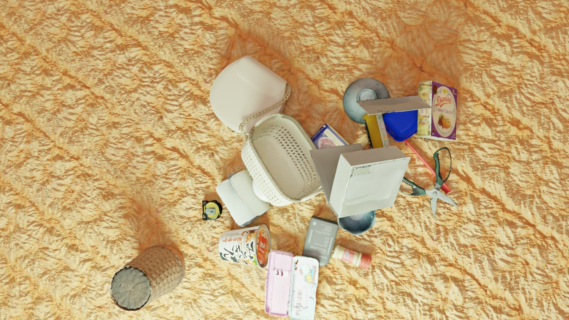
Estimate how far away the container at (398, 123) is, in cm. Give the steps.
Endpoints: (383, 119), (417, 119)
True span ≈ 9.6 cm
Apparent span = 417 - 383 = 34 px
Focal length ≈ 410 px
Depth = focal length * true span / apparent span = 410 * 9.6 / 34 = 115.8 cm
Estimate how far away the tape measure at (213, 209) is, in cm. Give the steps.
Endpoints: (202, 210), (222, 210)
True span ≈ 6.1 cm
Apparent span = 222 - 202 = 20 px
Depth = focal length * true span / apparent span = 410 * 6.1 / 20 = 125.0 cm
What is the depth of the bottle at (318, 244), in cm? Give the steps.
Endpoints: (331, 221), (319, 266)
True span ≈ 13.5 cm
Apparent span = sqrt((331 - 319)^2 + (266 - 221)^2) = 47 px
Depth = focal length * true span / apparent span = 410 * 13.5 / 47 = 117.8 cm
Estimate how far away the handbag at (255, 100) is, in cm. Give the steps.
Endpoints: (220, 72), (279, 113)
True span ≈ 21.1 cm
Apparent span = sqrt((279 - 220)^2 + (113 - 72)^2) = 72 px
Depth = focal length * true span / apparent span = 410 * 21.1 / 72 = 120.2 cm
